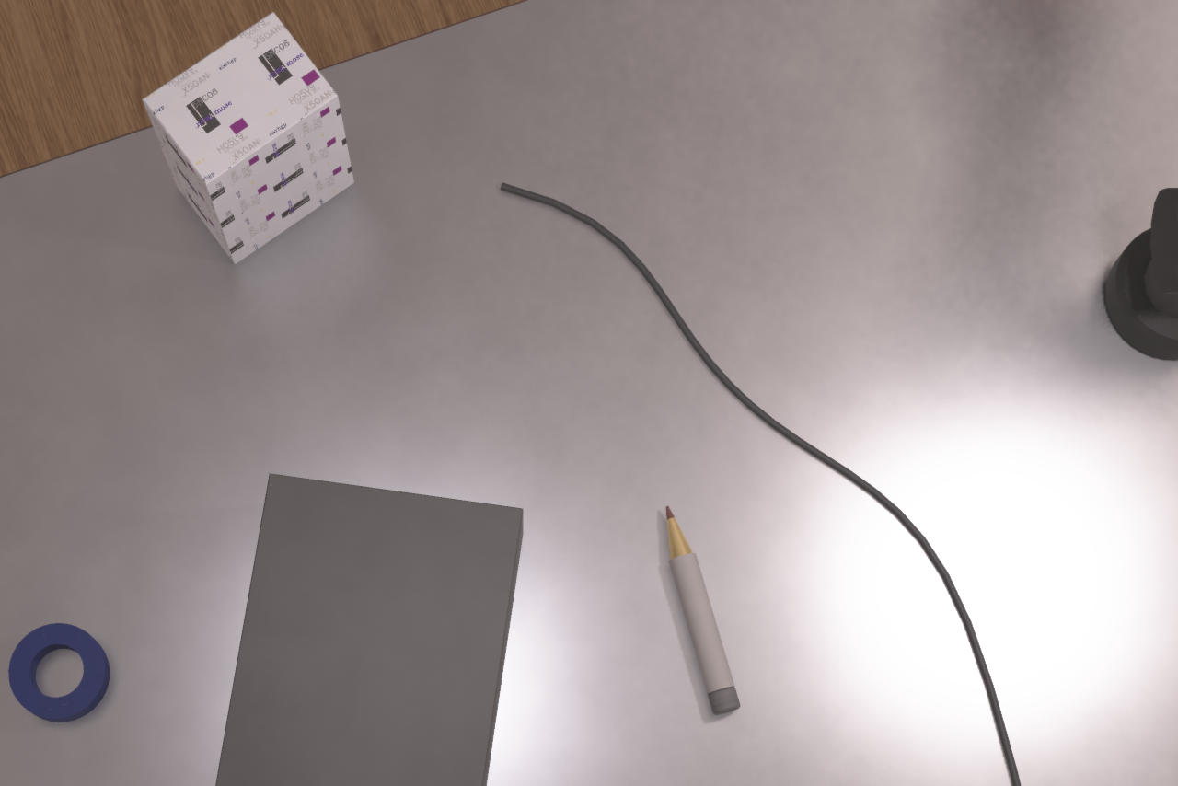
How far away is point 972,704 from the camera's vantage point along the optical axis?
1.504m

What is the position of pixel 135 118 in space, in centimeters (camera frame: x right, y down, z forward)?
(-45.1, -27.4, 245.1)

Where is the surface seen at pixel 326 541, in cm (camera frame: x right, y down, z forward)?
(-15.3, 8.7, 143.4)

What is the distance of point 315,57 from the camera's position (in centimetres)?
247.3

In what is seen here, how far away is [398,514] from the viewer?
1439mm

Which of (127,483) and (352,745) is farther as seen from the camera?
(127,483)

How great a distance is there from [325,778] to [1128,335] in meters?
0.574

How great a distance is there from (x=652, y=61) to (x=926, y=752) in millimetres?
477

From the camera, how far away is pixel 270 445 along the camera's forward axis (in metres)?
1.532

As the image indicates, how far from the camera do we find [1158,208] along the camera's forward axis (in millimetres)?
1465

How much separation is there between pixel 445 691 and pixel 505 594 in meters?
0.066

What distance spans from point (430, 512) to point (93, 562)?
0.739ft

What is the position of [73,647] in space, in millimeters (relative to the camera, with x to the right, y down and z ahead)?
(-310, 153, 1478)

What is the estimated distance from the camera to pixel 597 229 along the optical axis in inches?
61.81

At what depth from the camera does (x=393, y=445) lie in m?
1.535

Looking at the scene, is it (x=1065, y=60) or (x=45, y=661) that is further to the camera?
(x=1065, y=60)

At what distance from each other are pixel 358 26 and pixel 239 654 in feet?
3.896

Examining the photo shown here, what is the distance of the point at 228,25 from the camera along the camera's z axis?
97.61 inches

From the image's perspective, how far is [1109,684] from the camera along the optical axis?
151.0 cm

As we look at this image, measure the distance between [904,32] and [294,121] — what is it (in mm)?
430
